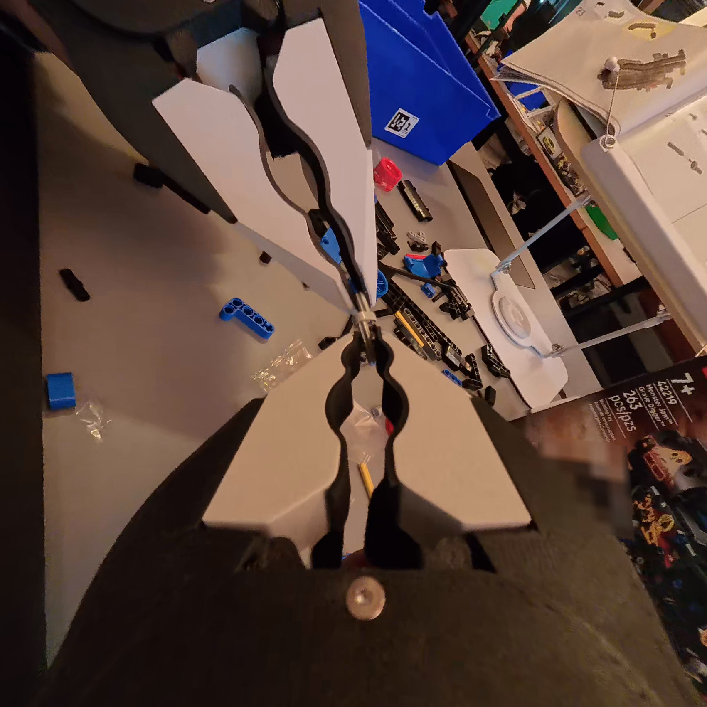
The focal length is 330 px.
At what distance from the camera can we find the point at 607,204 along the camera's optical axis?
310 millimetres

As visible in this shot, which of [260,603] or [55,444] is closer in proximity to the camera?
[260,603]

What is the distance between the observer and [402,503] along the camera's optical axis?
0.070 m

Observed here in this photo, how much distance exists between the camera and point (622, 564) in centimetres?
5.4

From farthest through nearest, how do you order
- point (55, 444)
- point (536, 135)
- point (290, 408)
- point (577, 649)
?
point (536, 135), point (55, 444), point (290, 408), point (577, 649)

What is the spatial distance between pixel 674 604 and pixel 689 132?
1.271 ft

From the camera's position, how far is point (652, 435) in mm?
215

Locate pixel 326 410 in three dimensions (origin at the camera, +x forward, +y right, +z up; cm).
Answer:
(9.0, -0.7, -1.6)

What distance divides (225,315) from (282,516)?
16.2 centimetres

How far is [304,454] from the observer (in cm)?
7.7

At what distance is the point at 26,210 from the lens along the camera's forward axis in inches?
6.43

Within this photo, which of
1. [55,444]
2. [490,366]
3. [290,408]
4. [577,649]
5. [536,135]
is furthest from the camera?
[536,135]

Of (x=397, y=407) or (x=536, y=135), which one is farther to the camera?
(x=536, y=135)

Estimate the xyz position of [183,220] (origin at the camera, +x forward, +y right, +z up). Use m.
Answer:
(0.225, -0.109, 0.085)

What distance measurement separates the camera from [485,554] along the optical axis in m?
0.057

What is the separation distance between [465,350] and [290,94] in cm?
28.2

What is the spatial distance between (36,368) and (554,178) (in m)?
2.004

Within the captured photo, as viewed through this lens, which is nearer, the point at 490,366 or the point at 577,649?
the point at 577,649

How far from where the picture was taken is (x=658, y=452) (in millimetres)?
213

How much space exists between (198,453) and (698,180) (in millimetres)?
444

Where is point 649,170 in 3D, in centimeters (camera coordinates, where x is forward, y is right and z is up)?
(29.6, 26.7, 16.4)

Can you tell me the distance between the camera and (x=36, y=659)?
0.343ft

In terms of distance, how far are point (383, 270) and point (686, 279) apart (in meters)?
0.263
